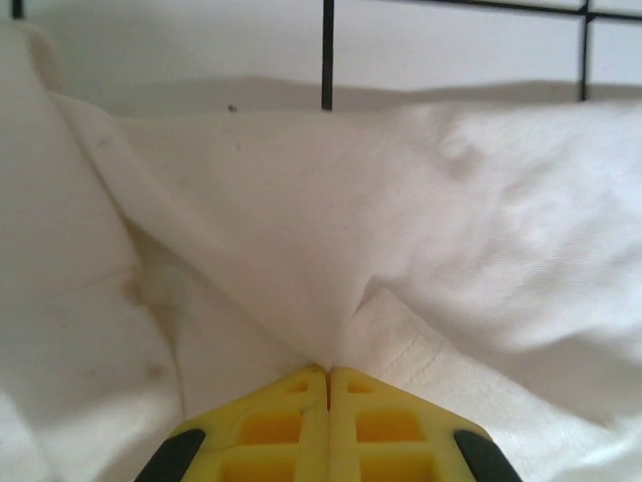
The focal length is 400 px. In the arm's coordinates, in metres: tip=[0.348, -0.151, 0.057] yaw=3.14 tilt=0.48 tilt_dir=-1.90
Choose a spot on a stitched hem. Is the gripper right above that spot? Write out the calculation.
Stitched hem: at (411, 345)
Going straight down, the gripper lands at: (310, 357)
Gap right in the picture ≈ 0.032 m
Gap up in the picture ≈ 0.001 m
Picture right, in the arm's axes = (cos(yaw), sin(yaw)) = (cos(3.14), sin(3.14)) = (-1.000, 0.002)
Picture up, in the arm's axes = (-sin(yaw), cos(yaw)) = (-0.002, -1.000)
Move = gap right × picture right + gap up × picture up = 0.032 × (-1.000, 0.002) + 0.001 × (-0.002, -1.000) = (-0.032, -0.001) m
New position = tip + move = (0.348, -0.151) + (-0.032, -0.001) = (0.316, -0.152) m
Length of the move = √((-0.032)² + (-0.001)²) = 0.032 m
Lined up (within 0.02 m)? 0.032 ≥ 0.02, so no
